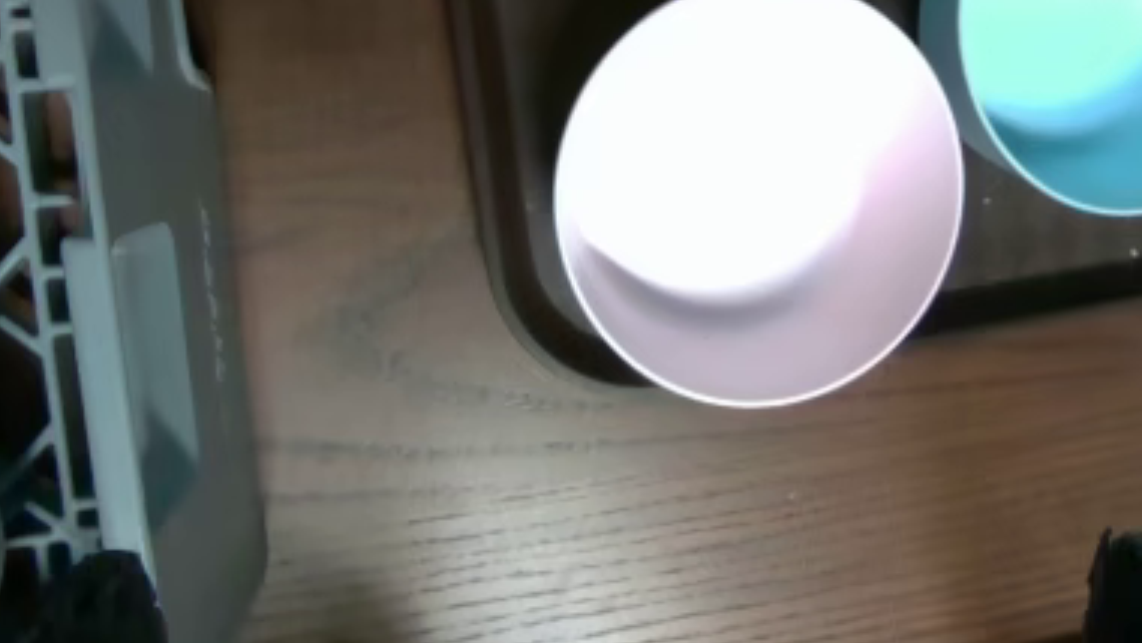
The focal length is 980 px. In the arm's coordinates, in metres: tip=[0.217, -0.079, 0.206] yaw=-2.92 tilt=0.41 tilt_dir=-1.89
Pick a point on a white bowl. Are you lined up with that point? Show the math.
White bowl: at (758, 175)
Where the gripper would land: (452, 282)
Offset right in the picture ≈ 0.097 m
Offset up in the picture ≈ 0.035 m
Picture right, in the arm's axes = (cos(yaw), sin(yaw)) = (cos(-2.92), sin(-2.92)) = (-0.976, -0.220)
Picture up, in the arm's axes = (-sin(yaw), cos(yaw)) = (0.220, -0.976)
Move = offset right · picture right + offset up · picture up = 0.097 · (-0.976, -0.220) + 0.035 · (0.220, -0.976) = (-0.087, -0.056) m
Target = tip + move = (0.217, -0.079) + (-0.087, -0.056) = (0.130, -0.135) m
Distance to move = √((-0.087)² + (-0.056)²) = 0.103 m
Lined up (within 0.02 m)? 0.103 ≥ 0.02, so no
